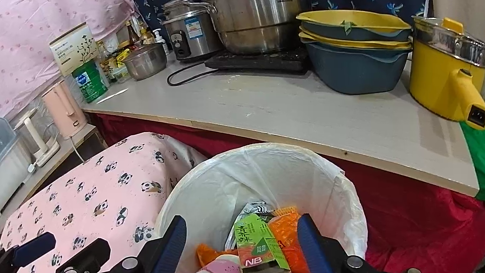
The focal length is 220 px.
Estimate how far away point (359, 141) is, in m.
0.269
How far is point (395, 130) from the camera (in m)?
0.269
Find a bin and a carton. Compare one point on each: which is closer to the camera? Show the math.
Bin: at (205, 189), depth ≈ 33.4 cm
Carton: at (258, 246), depth ≈ 26.6 cm
Depths: 26.6 < 33.4
Closer: carton
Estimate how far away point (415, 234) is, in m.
0.389
